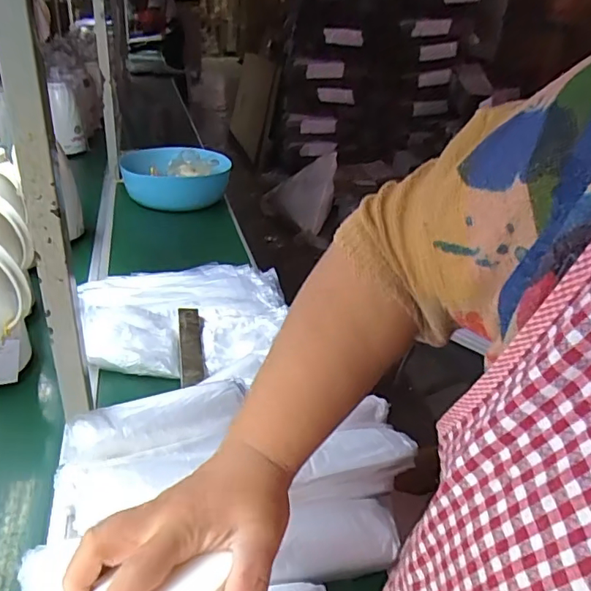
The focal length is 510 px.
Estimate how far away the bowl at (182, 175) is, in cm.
156.9
